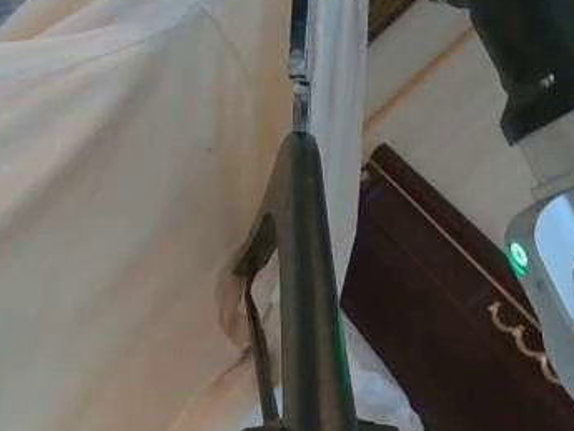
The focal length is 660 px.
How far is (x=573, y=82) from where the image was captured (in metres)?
0.270

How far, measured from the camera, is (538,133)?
28.3cm

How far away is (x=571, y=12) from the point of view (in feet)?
0.900

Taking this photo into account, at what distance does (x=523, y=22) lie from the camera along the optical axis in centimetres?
28.2

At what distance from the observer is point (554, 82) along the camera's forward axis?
10.80 inches

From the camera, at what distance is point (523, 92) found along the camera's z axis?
0.288 metres

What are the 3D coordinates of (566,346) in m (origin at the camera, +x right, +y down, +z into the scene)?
(0.122, 0.058, 0.282)

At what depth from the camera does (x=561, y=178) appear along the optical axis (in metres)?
0.278

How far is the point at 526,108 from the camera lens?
28.6cm

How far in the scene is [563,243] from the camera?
0.888 feet
